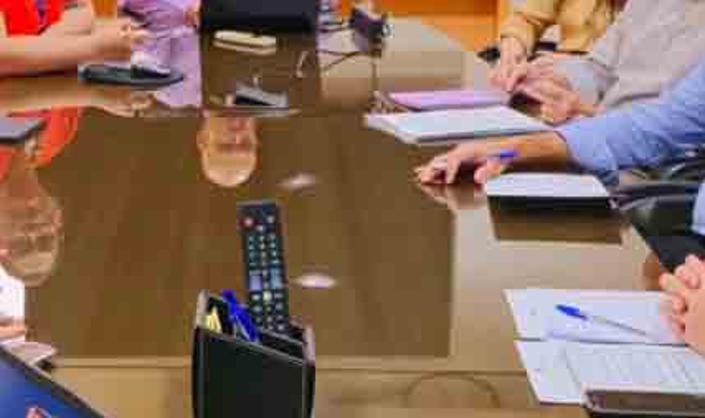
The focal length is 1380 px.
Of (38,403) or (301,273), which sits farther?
(301,273)

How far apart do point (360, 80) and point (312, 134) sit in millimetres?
564

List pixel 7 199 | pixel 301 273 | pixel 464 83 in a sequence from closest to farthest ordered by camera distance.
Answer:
pixel 301 273
pixel 7 199
pixel 464 83

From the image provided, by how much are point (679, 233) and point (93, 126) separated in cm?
109

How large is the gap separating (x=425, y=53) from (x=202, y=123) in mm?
989

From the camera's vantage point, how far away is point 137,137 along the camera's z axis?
2.53 meters

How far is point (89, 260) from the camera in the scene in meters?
1.82

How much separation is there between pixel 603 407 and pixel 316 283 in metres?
0.47

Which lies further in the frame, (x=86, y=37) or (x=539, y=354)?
(x=86, y=37)

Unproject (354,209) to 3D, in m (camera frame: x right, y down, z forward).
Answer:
(0.00, 0.00, 2.09)

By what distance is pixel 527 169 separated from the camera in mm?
2406

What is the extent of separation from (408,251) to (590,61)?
158 cm

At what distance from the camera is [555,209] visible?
7.08 feet

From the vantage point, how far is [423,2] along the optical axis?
17.5 ft

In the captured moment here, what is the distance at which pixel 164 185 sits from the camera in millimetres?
2195

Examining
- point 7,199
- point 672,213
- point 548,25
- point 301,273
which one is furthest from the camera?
point 548,25

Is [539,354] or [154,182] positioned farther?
[154,182]

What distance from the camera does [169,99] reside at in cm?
287

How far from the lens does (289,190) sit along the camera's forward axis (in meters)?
2.17

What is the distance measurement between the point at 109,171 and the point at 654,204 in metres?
0.99

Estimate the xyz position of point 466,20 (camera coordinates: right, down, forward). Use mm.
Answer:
(439, -729, 5387)

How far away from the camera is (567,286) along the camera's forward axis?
1794mm

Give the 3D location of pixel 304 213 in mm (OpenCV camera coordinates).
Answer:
(-71, 7, 2056)
